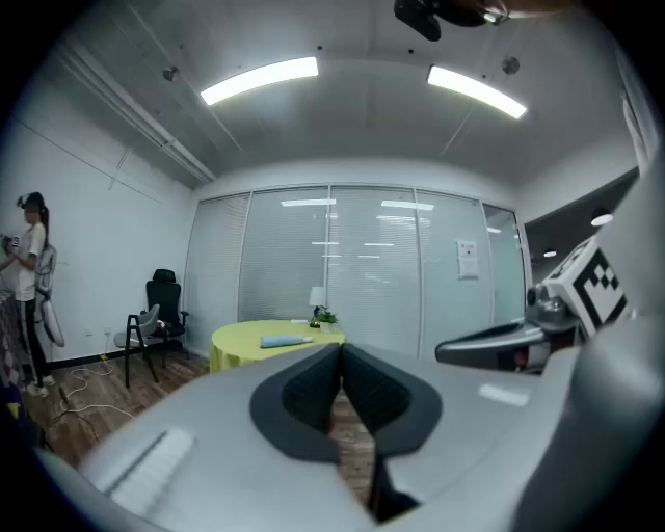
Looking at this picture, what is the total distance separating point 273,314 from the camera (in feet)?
5.507

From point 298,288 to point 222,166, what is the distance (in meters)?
2.465

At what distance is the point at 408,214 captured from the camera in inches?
69.78

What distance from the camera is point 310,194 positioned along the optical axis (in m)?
1.881

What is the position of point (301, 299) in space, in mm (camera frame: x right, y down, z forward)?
(-370, 382, 1689)

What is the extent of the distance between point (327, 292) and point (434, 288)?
1232mm

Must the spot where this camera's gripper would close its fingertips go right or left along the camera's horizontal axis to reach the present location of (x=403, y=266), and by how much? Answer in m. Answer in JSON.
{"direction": "right", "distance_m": 0.764}

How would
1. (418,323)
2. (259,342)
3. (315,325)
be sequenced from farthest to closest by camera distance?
(418,323), (315,325), (259,342)

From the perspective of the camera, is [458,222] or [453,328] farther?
[458,222]

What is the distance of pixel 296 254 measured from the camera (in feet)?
5.810

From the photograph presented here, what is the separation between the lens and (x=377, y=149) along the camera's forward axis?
75.67 inches

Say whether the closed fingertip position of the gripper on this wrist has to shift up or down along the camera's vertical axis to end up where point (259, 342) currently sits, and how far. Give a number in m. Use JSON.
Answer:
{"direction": "down", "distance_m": 0.433}

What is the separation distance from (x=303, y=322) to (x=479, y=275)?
2.227 m

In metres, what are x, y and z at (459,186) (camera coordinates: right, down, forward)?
(1.819, -1.156, 1.791)

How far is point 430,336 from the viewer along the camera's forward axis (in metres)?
1.541

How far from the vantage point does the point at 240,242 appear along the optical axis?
5.998ft

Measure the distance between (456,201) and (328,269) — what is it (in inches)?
78.61

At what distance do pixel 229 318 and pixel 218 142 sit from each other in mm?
2763

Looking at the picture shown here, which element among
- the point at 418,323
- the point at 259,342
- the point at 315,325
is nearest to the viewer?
the point at 259,342

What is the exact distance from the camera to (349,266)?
172.1 centimetres

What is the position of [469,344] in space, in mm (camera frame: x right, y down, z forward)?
(116, 69, 102)

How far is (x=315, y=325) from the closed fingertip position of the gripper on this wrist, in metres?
1.381

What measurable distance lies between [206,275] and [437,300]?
2977mm

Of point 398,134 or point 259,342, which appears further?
point 398,134

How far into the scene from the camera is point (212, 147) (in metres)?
2.042

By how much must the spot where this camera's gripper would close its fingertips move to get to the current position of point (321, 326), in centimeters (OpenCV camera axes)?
(-11.7, 43.7, 108.5)

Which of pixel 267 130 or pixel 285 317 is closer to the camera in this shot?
pixel 285 317
